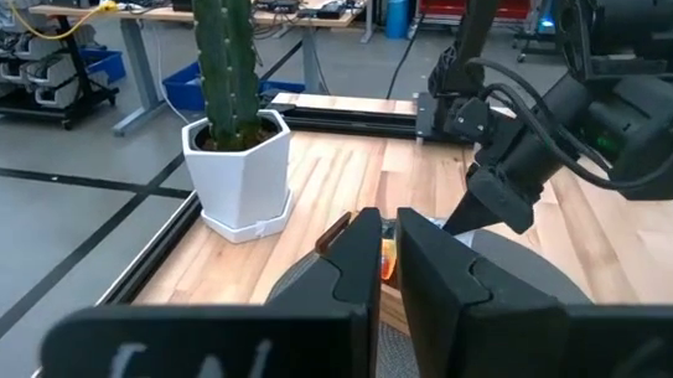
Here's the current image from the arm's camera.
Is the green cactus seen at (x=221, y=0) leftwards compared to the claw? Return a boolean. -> true
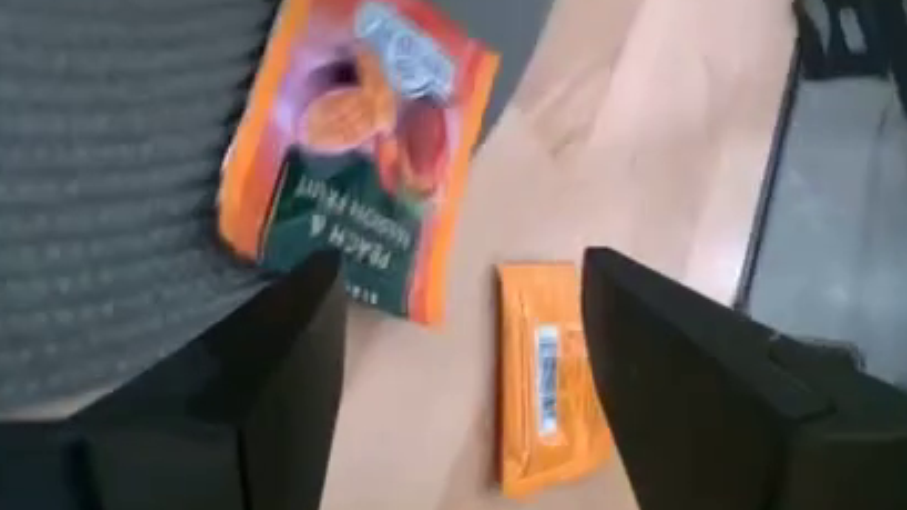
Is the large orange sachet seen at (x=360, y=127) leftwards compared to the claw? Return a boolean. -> true
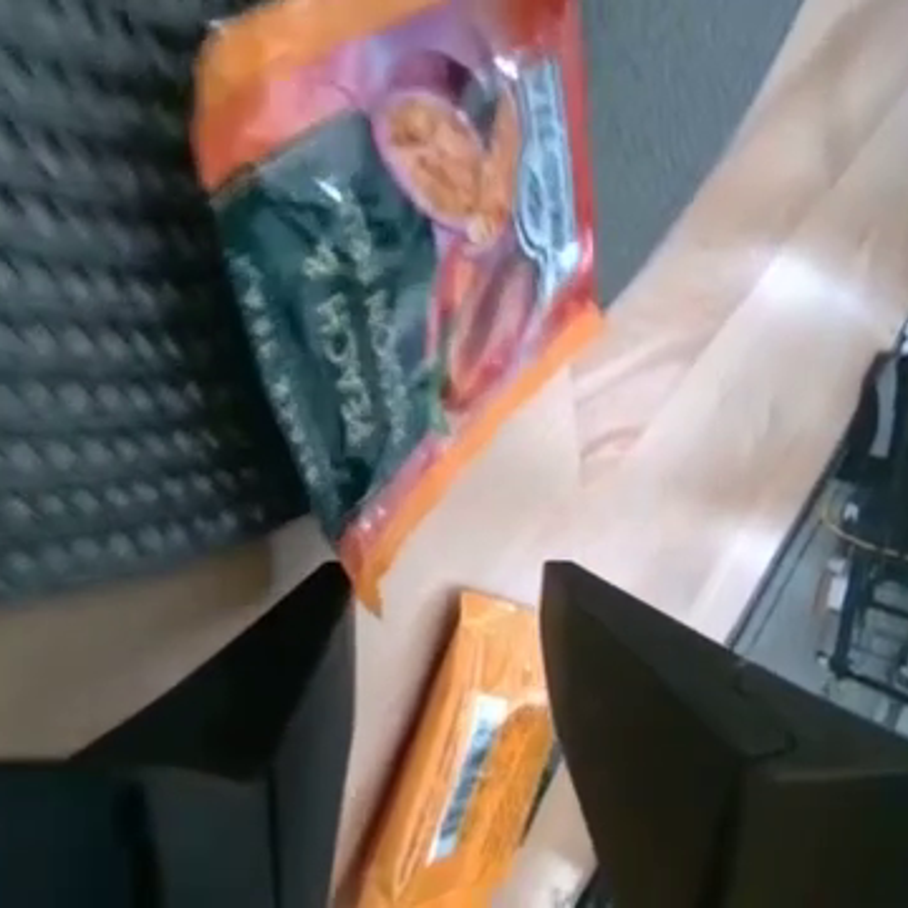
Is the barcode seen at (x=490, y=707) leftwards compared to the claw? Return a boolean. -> false
